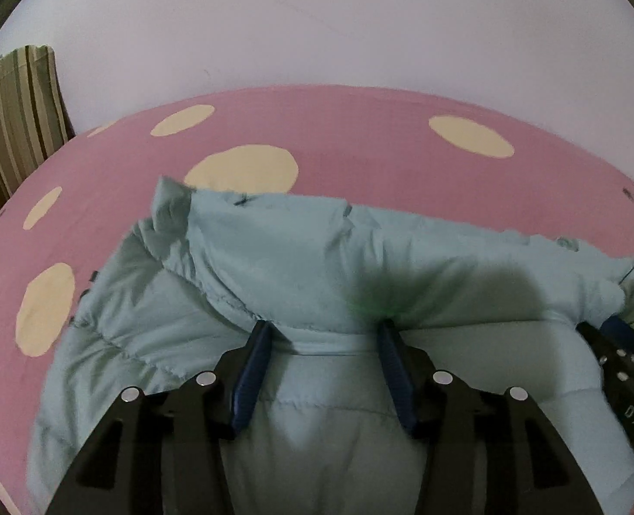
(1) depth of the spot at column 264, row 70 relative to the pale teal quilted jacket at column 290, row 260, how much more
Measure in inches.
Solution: Behind the pale teal quilted jacket at column 290, row 260, at a greater camera distance, sits the spot at column 264, row 70, by 10.6 in.
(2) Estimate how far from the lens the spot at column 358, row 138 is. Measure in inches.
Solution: Relative to the camera, the spot at column 358, row 138 sits at a depth of 9.2 in.
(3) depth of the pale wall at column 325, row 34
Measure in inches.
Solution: The distance between the lens and the pale wall at column 325, row 34 is 12.5 in.
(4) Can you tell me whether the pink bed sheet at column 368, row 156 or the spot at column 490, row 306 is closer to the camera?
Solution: The nearer to the camera, of the pink bed sheet at column 368, row 156 and the spot at column 490, row 306, is the spot at column 490, row 306.
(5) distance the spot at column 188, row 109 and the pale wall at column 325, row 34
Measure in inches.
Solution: Measured point to point, the spot at column 188, row 109 and the pale wall at column 325, row 34 are 9.9 in apart.
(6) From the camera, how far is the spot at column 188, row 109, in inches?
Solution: The spot at column 188, row 109 lies at roughly 14.0 in from the camera.
